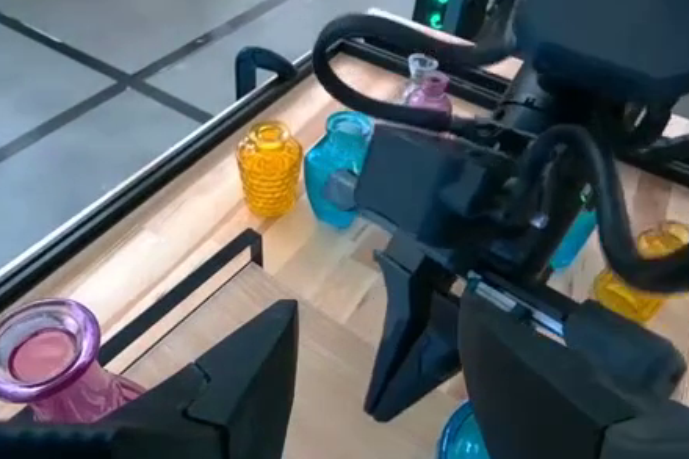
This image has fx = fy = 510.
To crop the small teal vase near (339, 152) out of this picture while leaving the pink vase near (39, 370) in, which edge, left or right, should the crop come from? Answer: Right.
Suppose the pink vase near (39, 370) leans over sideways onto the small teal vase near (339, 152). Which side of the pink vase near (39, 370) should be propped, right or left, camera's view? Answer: Right.
